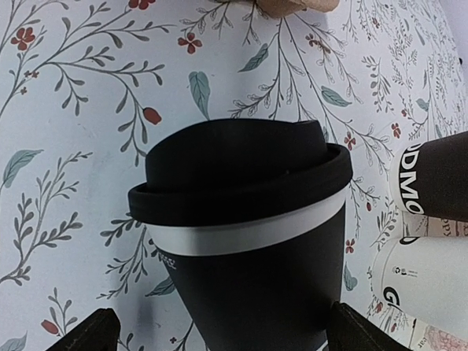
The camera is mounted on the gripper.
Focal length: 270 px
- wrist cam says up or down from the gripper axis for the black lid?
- Up.
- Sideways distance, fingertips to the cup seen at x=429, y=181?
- Right 6.7 inches.
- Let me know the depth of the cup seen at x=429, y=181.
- About 6.7 inches.
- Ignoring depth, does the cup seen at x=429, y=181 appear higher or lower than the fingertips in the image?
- Higher.
